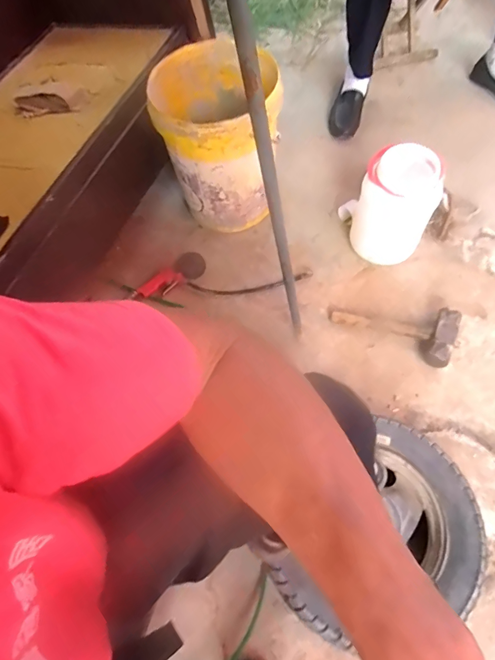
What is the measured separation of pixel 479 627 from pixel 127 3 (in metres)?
1.74

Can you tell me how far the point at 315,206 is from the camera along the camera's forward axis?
3.716 ft

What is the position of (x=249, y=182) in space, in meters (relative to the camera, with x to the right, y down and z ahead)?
(0.005, -0.374, 1.006)

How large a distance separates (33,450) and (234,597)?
750mm

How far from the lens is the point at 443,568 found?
0.69 meters

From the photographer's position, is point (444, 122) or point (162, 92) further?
point (444, 122)

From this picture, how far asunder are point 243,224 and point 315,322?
377 mm

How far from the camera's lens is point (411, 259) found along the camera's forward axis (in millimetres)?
1086

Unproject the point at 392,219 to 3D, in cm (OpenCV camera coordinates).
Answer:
(35.3, -27.1, 96.7)

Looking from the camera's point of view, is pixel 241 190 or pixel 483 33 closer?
pixel 241 190

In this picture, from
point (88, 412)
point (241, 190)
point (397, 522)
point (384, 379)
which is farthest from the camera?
point (241, 190)

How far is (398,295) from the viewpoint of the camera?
105.5 cm

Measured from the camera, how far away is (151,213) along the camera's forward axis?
1296mm

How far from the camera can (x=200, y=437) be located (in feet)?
0.89

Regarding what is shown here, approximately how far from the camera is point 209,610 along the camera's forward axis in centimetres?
76.1

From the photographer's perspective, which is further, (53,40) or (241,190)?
(53,40)

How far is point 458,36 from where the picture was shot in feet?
5.19

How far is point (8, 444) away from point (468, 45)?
2.06 metres

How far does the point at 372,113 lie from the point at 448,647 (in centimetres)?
149.2

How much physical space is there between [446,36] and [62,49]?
143.7cm

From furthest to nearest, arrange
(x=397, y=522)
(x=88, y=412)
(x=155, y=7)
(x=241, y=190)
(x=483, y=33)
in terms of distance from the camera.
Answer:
1. (x=483, y=33)
2. (x=155, y=7)
3. (x=241, y=190)
4. (x=397, y=522)
5. (x=88, y=412)

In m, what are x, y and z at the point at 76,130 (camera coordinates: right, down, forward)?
(-0.441, -0.515, 1.022)

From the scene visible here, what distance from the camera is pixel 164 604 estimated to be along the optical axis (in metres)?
0.77
